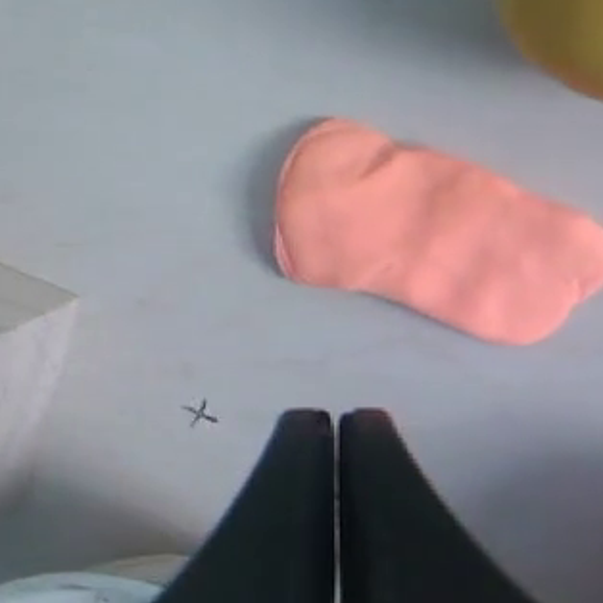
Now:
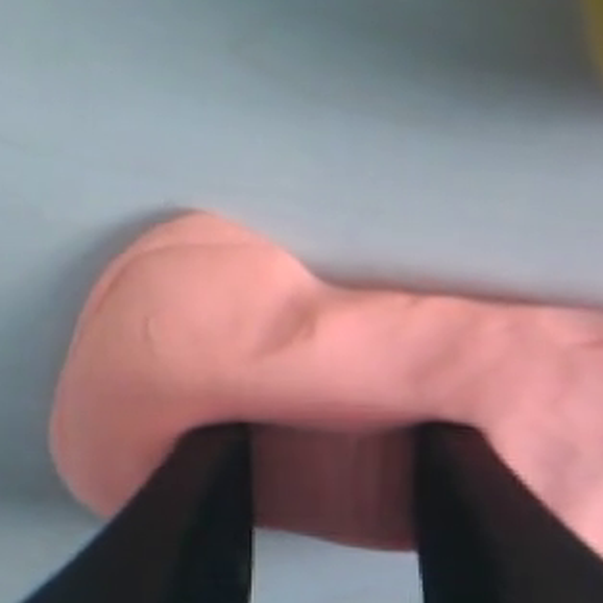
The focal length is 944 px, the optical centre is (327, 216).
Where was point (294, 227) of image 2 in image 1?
[381, 117]
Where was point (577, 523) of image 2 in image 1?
[506, 276]
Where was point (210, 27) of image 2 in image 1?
[351, 19]
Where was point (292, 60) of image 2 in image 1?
[387, 35]
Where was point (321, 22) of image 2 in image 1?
[401, 18]
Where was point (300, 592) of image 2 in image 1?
[368, 326]
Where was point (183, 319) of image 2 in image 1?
[322, 149]
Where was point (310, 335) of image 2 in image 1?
[380, 162]
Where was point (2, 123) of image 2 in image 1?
[255, 58]
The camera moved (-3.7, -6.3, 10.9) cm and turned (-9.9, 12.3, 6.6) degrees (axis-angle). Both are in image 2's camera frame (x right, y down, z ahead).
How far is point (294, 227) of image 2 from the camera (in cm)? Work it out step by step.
In image 1: (381, 117)
Lens distortion: small
Corrected for the turn = (381, 117) rotated by (9.9, -12.3, -6.6) degrees = (153, -49)
Parallax in y = -49 - 227 = -276 px
Pixels from centre = -49 - 216 = -265 px
Depth = (focal length * move down - pixels from centre * move ahead) / parallax = (944 * (-6.3) - (-265) * 10.9) / (-276) = (-5947.2 - (-2888.5)) / (-276) = -3058.7 / (-276) = 11.1 cm
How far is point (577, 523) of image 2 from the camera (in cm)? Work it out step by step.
In image 1: (506, 276)
Lens distortion: small
Corrected for the turn = (506, 276) rotated by (9.9, -12.3, -6.6) degrees = (298, 103)
Parallax in y = 103 - 523 = -420 px
Pixels from centre = 103 - 216 = -113 px
Depth = (focal length * move down - pixels from centre * move ahead) / parallax = (944 * (-6.3) - (-113) * 10.9) / (-420) = (-5947.2 - (-1231.7)) / (-420) = -4715.5 / (-420) = 11.2 cm
